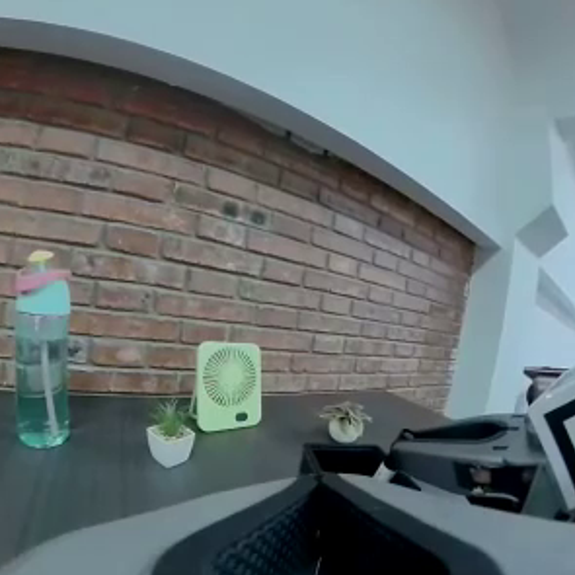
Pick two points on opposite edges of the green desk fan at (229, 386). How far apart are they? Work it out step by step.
Physical span ≈ 12.6 cm
Opposite edges: (195, 386), (260, 386)
Span in the image = 260 - 195 = 65 px
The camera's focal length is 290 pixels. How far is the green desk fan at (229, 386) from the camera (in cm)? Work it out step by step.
Distance from the camera = focal length × physical span / span in the image = 290 × 12.6 / 65 = 56.2 cm
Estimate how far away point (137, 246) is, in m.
0.54
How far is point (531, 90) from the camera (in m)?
1.06
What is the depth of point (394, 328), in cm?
104.0
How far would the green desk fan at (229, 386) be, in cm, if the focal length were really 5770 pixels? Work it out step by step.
Distance from the camera = focal length × physical span / span in the image = 5770 × 12.6 / 65 = 1118.5 cm
